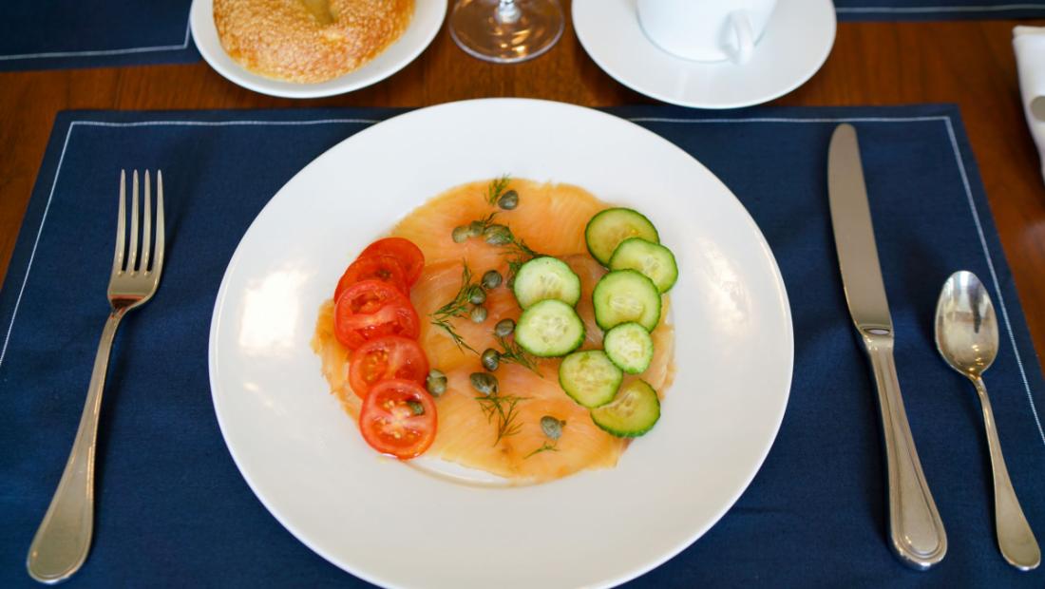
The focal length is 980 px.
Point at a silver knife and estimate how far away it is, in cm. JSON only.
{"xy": [878, 344], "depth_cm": 48.3}
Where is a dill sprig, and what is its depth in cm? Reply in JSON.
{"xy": [456, 311], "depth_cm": 47.9}
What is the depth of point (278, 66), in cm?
53.8
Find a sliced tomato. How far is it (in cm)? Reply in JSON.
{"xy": [373, 313], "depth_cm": 45.5}
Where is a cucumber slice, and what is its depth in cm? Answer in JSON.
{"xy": [545, 282], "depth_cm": 47.1}
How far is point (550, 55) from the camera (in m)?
0.60
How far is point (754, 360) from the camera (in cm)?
45.5
